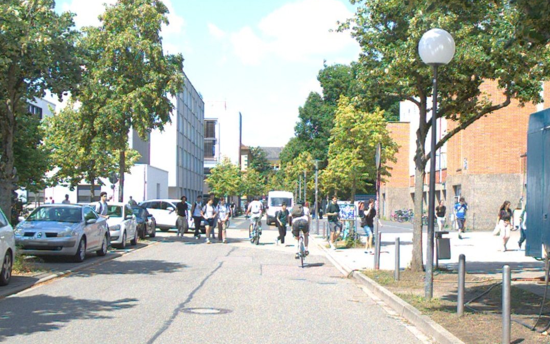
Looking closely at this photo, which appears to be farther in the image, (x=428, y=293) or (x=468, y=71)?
(x=468, y=71)

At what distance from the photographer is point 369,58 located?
1859cm

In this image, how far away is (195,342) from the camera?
30.3 feet

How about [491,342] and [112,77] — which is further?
[112,77]

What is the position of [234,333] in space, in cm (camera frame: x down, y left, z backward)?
(186, 49, -996)

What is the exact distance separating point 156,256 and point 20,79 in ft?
24.9

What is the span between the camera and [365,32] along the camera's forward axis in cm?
1808

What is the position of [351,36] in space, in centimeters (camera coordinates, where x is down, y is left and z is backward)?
(-292, -173, -1883)

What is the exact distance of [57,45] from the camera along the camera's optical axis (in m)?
17.2

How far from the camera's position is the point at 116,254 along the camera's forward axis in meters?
24.2

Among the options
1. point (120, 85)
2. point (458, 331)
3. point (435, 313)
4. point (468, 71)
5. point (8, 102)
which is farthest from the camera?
point (120, 85)

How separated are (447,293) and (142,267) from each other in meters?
9.09

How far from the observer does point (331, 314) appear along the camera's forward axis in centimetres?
1187

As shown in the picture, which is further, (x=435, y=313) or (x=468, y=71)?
(x=468, y=71)

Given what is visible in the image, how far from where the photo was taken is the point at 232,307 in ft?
41.6

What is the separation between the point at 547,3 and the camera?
9.52 meters

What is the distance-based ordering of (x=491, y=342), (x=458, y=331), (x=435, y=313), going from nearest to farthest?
1. (x=491, y=342)
2. (x=458, y=331)
3. (x=435, y=313)

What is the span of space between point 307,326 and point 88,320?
2969mm

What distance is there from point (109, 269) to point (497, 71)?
385 inches

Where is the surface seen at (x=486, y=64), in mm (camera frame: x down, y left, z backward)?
(-2166, -4465, -17538)

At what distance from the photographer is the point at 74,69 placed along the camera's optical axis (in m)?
18.0

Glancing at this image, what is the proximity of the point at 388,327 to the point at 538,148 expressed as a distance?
6222 millimetres

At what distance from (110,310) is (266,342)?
3640 mm
